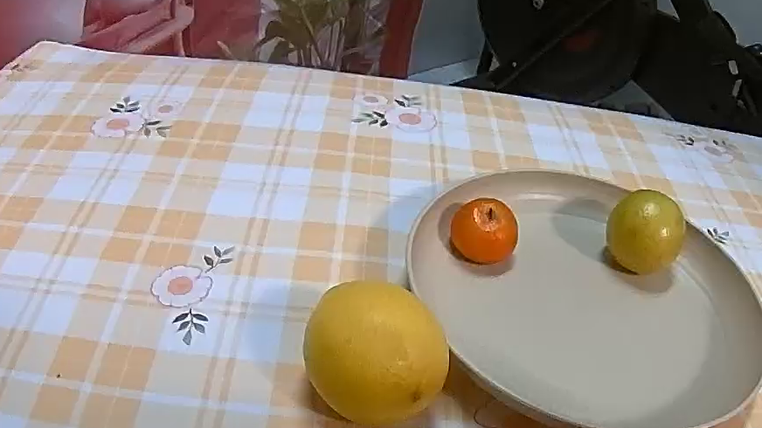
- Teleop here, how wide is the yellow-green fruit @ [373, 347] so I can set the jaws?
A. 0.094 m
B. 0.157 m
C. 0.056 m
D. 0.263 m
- C
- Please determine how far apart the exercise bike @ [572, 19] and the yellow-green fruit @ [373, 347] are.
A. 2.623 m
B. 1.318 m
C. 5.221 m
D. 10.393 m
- B
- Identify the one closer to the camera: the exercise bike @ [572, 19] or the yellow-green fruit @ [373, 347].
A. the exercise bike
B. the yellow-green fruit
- B
